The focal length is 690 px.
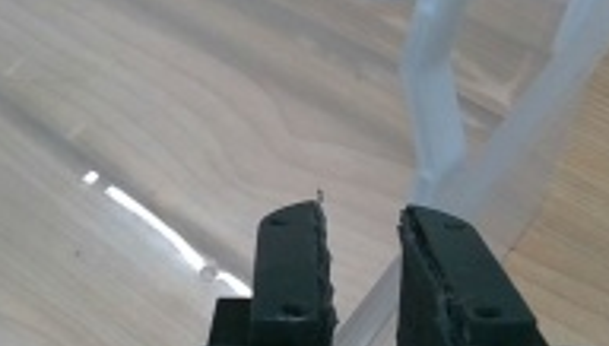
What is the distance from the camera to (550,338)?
0.20m

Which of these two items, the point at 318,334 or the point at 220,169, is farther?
the point at 220,169

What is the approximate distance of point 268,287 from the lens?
3.26 inches

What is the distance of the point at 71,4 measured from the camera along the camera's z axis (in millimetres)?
309

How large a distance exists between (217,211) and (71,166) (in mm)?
63

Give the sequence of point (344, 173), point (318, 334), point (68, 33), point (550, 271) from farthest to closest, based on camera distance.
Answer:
point (68, 33), point (344, 173), point (550, 271), point (318, 334)

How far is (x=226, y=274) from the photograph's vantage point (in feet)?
0.74

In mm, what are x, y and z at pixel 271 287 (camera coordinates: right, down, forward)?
(-4, 14, 83)

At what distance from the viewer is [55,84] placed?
285mm

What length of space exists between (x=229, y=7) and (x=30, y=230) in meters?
0.12

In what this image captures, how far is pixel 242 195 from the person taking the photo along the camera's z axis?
24.3 centimetres

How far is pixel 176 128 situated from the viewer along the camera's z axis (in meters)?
0.26

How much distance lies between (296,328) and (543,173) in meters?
0.17

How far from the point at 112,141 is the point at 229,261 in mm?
73

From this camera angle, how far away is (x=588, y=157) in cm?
23.3

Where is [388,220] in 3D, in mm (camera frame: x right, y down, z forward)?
(28, 16, 230)

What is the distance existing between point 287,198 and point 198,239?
34 millimetres

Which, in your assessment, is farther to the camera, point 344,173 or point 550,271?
point 344,173

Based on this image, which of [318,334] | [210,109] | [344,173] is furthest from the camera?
[210,109]

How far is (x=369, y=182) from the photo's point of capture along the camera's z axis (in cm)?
23.9

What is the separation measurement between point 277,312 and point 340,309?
0.14 metres

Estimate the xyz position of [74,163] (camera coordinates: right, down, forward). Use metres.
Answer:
(-0.087, -0.003, 0.261)
